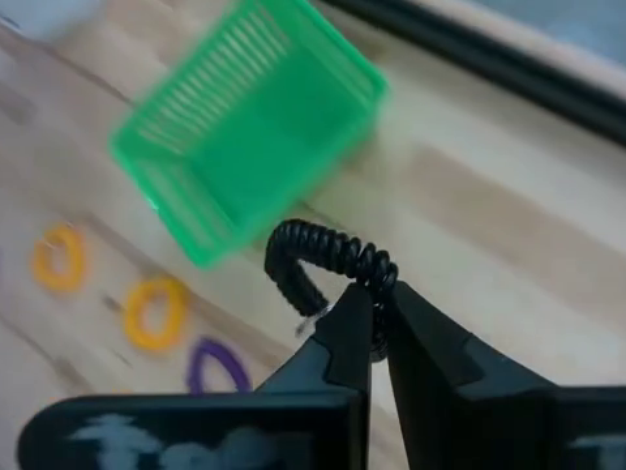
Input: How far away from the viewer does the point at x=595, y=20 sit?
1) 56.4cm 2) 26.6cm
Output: 2) 26.6cm
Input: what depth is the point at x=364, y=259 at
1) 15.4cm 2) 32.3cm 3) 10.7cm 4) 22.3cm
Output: 3) 10.7cm
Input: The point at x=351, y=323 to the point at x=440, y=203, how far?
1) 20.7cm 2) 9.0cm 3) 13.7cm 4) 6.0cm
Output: 1) 20.7cm
